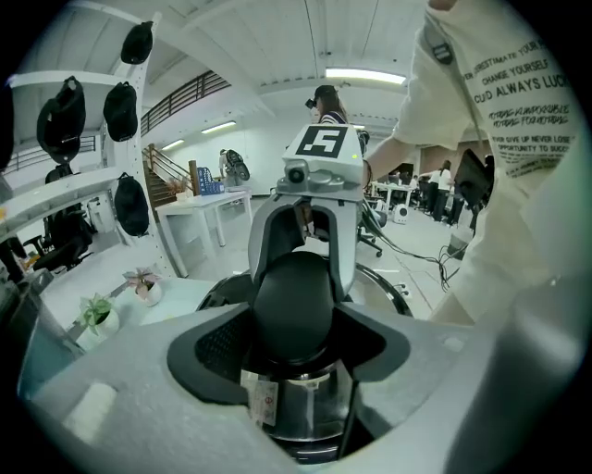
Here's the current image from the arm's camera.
The range from the camera to pixel <394, 180> is 2.89 metres.
The camera is separated from pixel <365, 254> by 1.60 metres.
Pixel <365, 254> and pixel <397, 232> are 1.15 metres apart.
